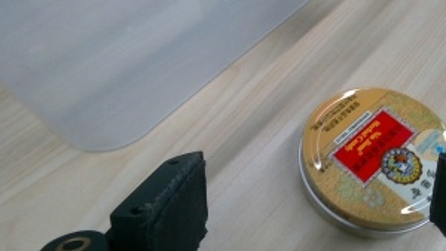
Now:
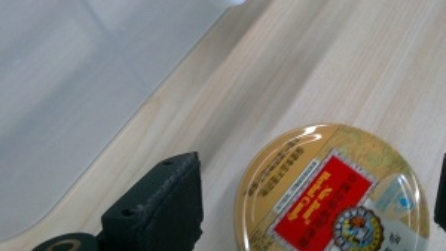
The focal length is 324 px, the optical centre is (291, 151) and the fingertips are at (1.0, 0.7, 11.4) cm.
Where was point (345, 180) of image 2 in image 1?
[392, 128]
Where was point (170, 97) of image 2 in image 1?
[246, 66]
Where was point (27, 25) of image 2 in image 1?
[142, 4]
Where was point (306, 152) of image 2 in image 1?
[362, 105]
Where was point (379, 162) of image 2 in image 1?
[420, 119]
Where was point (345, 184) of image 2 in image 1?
[392, 131]
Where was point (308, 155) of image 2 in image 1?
[363, 107]
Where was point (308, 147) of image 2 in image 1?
[363, 102]
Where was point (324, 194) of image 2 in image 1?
[375, 136]
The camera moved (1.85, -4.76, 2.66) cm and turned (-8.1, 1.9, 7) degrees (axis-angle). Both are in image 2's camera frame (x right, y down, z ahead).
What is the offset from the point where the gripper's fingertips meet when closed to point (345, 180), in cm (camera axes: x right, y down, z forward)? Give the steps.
Same point in image 1: (392, 128)
Lens distortion: small
Without the rotation = (392, 128) rotated by (8.1, -1.9, -7) degrees = (376, 70)
Parallax in y = 70 − 180 = -110 px
Pixels from centre = 70 − 151 = -81 px
Depth = (focal length × move down − pixels from centre × move ahead) / parallax = (324 × (-4.76) − (-81) × 2.66) / (-110) = (-1542.24 − (-215.46)) / (-110) = -1326.78 / (-110) = 12.1 cm
Right of the camera = (x − centre x) × depth / focal length = (345 − 291) × 12.1 / 324 = 2.0 cm
Down from the camera = (y − centre y) × depth / focal length = (180 − 151) × 12.1 / 324 = 1.1 cm
Offset = (right, down, depth) − fingertips = (2.0, 1.1, 12.1) − (1.0, 0.7, 11.4) = (1.0, 0.4, 0.7) cm
Between the fingers? maybe
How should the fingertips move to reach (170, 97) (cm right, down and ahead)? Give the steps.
Same point in image 1: (246, 66)
Lens distortion: small
Without the rotation = (246, 66) rotated by (8.1, -1.9, -7) degrees = (219, 22)
Parallax in y = 22 − 97 = -75 px
Pixels from centre = 22 − 151 = -129 px
Depth = (focal length × move down − pixels from centre × move ahead) / parallax = (324 × (-4.76) − (-129) × 2.66) / (-75) = (-1542.24 − (-343.14)) / (-75) = -1199.1 / (-75) = 16.0 cm
Right of the camera = (x − centre x) × depth / focal length = (170 − 291) × 16.0 / 324 = -6.0 cm
Down from the camera = (y − centre y) × depth / focal length = (97 − 151) × 16.0 / 324 = -2.7 cm
Offset = (right, down, depth) − fingertips = (-6.0, -2.7, 16.0) − (1.0, 0.7, 11.4) = (-7.0, -3.4, 4.6) cm
Between the fingers? no
